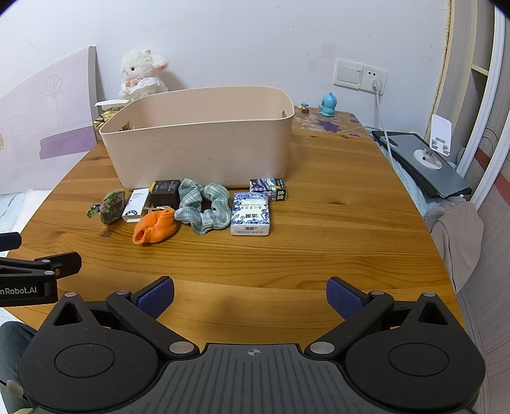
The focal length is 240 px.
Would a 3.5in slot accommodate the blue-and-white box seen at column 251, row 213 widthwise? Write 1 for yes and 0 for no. 1
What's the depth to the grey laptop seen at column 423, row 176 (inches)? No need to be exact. Estimated at 19in.
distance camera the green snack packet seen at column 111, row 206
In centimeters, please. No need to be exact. The depth is 28cm.
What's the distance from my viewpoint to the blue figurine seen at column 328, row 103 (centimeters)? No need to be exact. Its depth is about 58cm.
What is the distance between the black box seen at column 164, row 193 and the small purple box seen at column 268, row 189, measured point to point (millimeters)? About 142mm.
